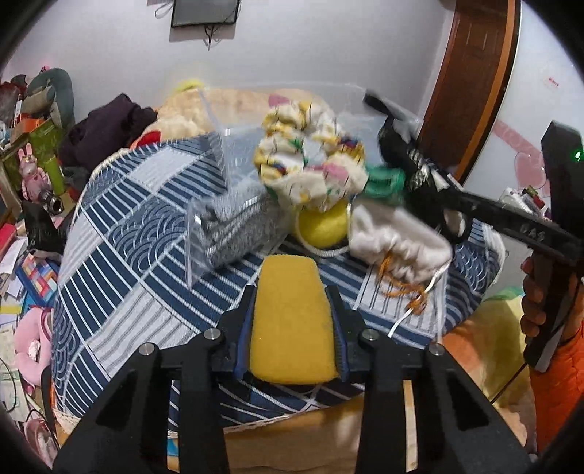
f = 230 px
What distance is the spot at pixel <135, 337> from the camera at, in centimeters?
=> About 11.5cm
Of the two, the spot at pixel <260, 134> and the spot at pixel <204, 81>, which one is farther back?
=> The spot at pixel <204, 81>
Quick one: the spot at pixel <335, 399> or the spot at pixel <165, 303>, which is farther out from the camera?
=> The spot at pixel <165, 303>
